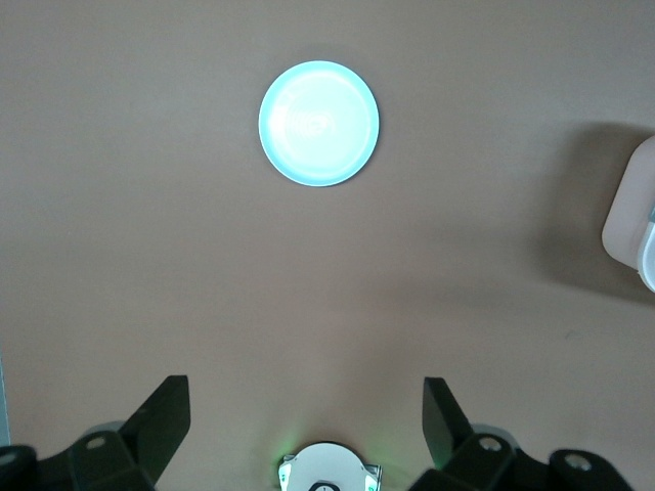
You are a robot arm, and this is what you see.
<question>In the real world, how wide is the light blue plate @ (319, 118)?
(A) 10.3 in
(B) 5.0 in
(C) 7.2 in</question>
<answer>C</answer>
